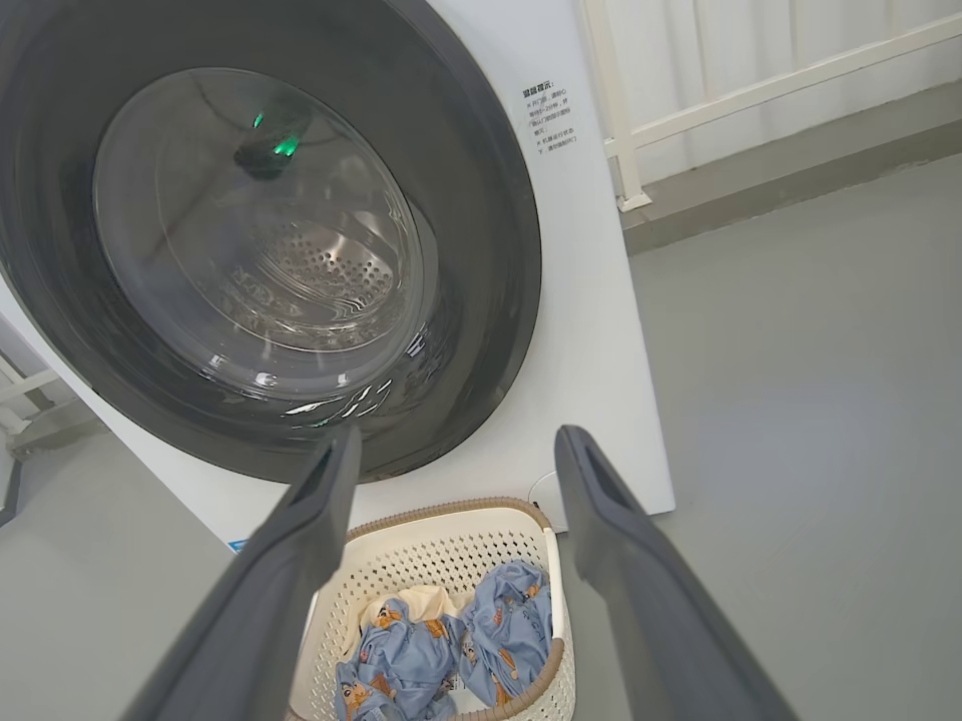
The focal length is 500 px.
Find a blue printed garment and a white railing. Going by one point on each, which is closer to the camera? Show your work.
Blue printed garment: at (395, 679), depth ≈ 48.7 cm
White railing: at (903, 41), depth ≈ 98.0 cm
Depths: 48.7 < 98.0
Answer: blue printed garment
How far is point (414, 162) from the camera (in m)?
0.341
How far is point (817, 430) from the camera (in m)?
0.600
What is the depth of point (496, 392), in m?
0.427
